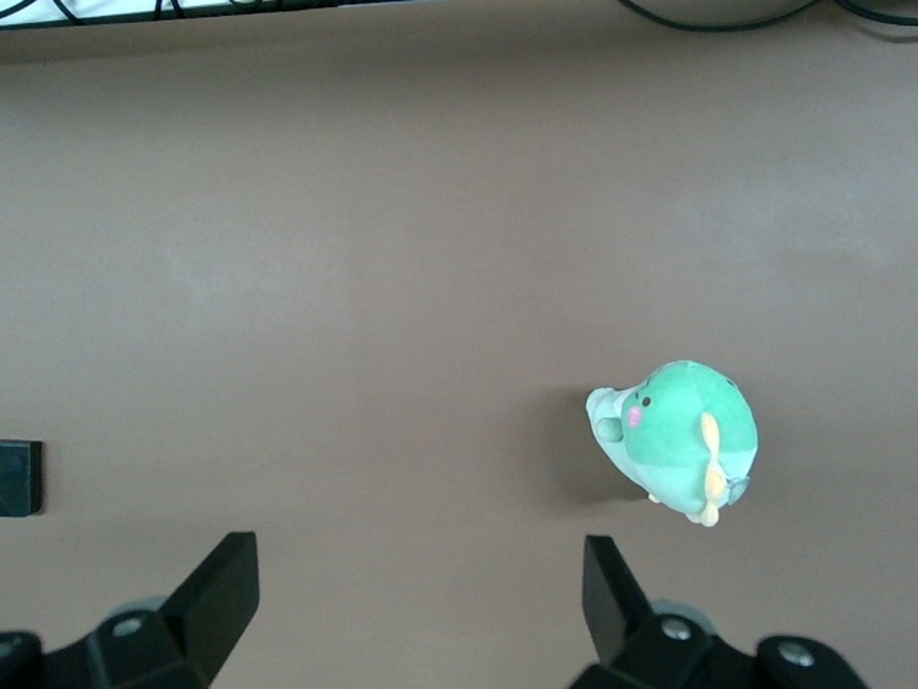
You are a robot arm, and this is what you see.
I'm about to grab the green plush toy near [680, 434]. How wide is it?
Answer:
Probably around 11.2 cm.
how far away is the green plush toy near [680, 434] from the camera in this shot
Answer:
That's 42.6 cm.
